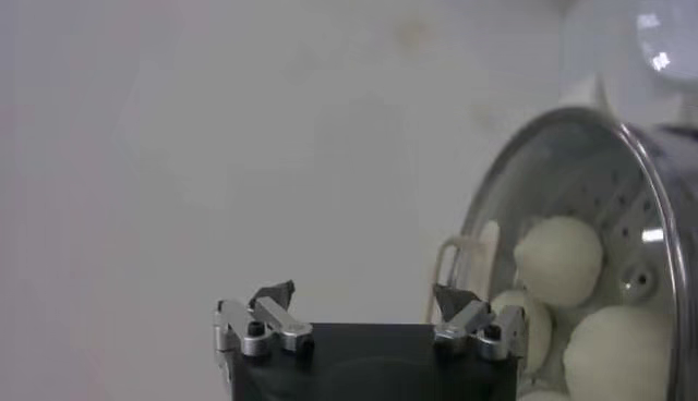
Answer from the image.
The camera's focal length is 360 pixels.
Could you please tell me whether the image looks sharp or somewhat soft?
The image looks somewhat soft and slightly blurry.

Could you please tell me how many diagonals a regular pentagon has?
A regular pentagon has five diagonals.

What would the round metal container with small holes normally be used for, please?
Steaming or draining food

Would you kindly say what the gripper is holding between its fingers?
It doesn't appear to be holding anything

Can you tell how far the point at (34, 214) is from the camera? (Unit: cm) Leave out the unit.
60.3

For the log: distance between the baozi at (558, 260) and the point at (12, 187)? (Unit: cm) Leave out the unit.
81.8

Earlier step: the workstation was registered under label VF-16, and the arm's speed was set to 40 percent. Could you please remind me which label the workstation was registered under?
The workstation was registered under label VF-16.

